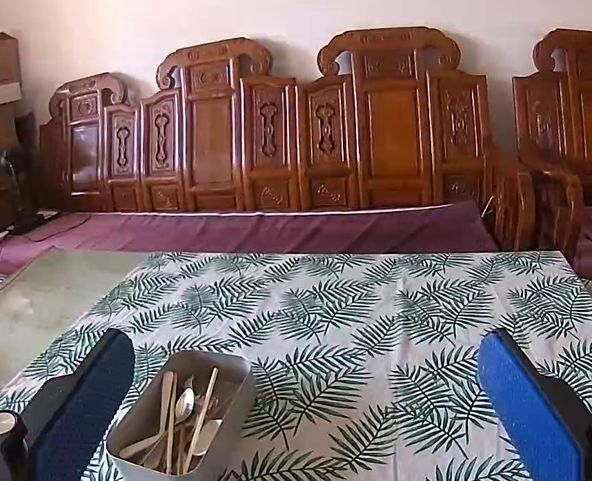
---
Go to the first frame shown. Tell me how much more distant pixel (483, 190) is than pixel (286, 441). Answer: 91.8 cm
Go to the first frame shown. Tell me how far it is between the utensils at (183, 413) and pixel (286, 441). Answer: 13.1 cm
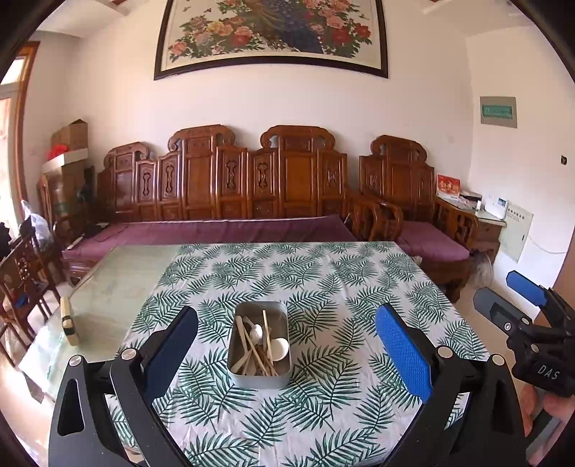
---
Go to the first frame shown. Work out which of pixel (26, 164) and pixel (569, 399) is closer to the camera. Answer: Pixel (569, 399)
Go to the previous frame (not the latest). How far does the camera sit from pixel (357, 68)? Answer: 144.0 cm
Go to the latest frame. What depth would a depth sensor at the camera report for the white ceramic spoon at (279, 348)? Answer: 43.3 cm
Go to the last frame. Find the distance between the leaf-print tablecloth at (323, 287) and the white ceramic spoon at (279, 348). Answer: 28.0 cm
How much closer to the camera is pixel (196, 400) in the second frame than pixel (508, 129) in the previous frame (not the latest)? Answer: 108.4 cm
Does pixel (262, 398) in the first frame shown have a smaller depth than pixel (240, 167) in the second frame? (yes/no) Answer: Yes
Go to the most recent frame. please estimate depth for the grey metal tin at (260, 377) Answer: 34.0 cm
